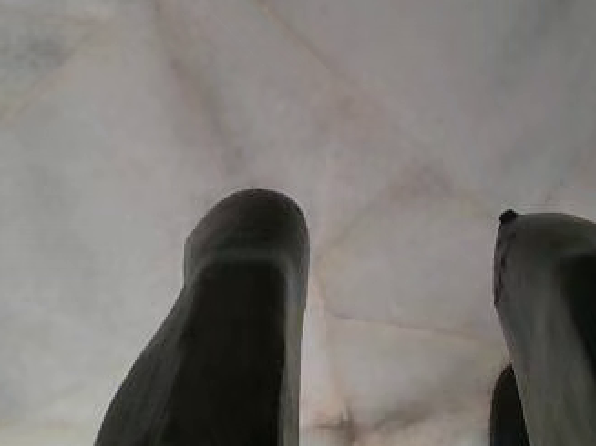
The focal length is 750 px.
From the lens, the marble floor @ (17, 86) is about 0.72 meters away.
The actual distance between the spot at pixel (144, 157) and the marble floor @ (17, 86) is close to 0.15 meters.
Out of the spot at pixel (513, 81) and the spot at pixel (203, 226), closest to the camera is the spot at pixel (203, 226).
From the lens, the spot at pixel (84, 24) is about 0.72 meters away.
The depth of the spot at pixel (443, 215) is 0.67 meters.
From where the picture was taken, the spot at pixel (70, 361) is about 0.71 meters away.
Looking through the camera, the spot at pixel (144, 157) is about 0.71 meters away.
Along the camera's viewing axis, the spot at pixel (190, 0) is 0.71 meters out.
